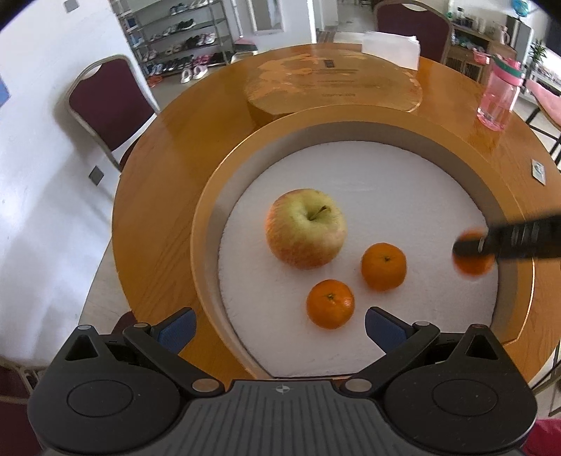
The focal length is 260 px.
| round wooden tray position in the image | (203, 225) |
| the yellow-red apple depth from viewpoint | 23 centimeters |
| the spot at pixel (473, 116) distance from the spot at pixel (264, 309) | 57 centimeters |
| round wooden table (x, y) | (165, 147) |
